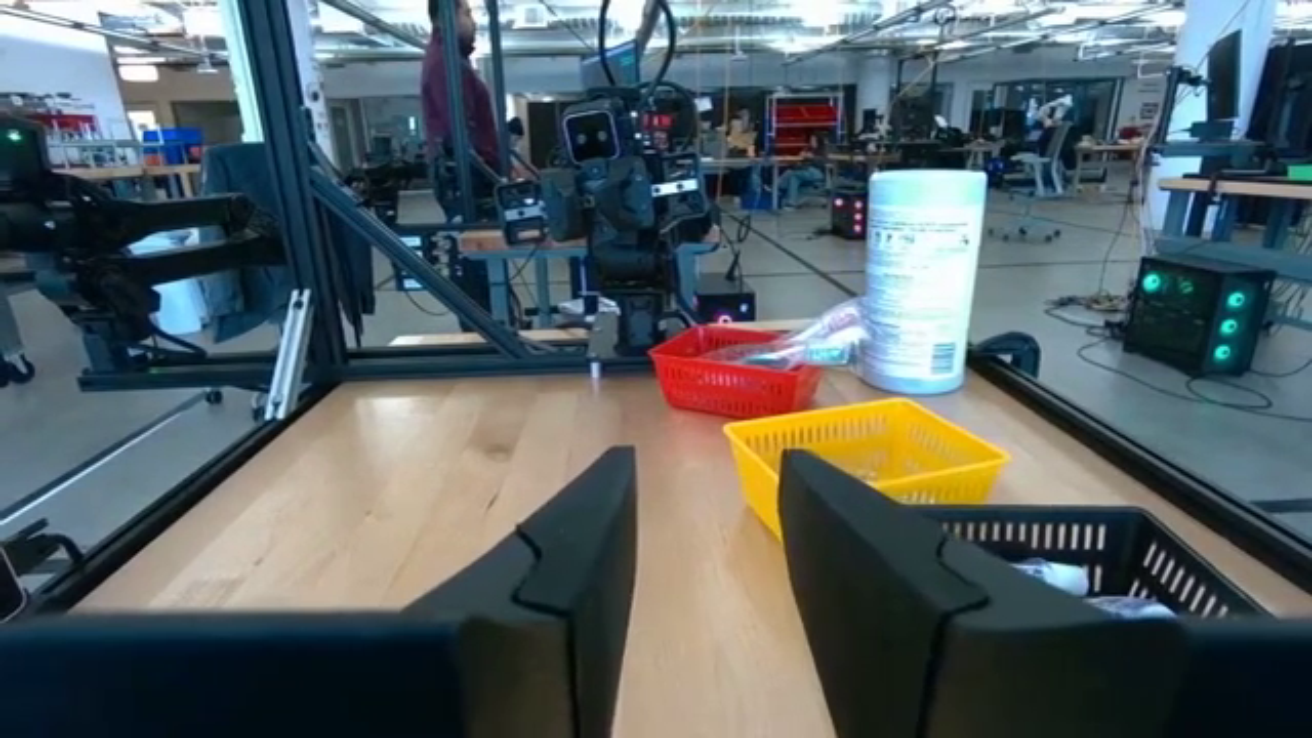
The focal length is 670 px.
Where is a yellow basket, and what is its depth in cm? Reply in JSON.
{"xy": [917, 458], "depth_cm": 50.0}
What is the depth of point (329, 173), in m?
0.709
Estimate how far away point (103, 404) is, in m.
2.758
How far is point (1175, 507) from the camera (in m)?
0.461
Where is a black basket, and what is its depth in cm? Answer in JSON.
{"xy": [1114, 542], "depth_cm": 35.8}
